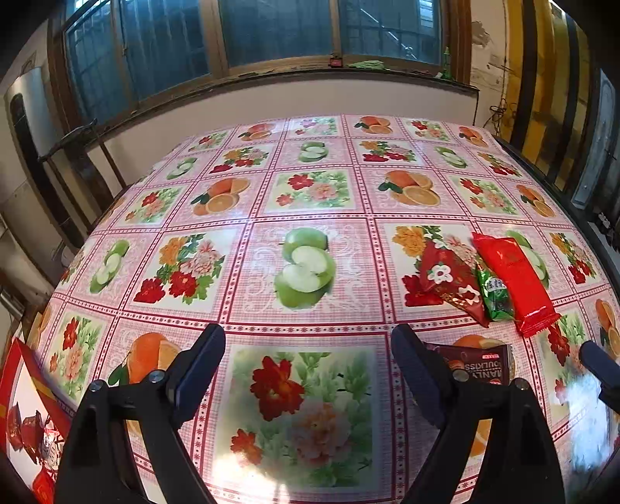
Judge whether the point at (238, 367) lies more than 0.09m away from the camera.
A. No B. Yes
B
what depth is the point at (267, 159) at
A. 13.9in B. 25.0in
A
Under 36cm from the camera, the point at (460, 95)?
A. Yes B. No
B
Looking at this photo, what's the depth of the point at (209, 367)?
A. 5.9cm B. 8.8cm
B
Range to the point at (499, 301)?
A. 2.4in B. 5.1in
B
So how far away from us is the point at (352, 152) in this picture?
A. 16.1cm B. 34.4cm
B
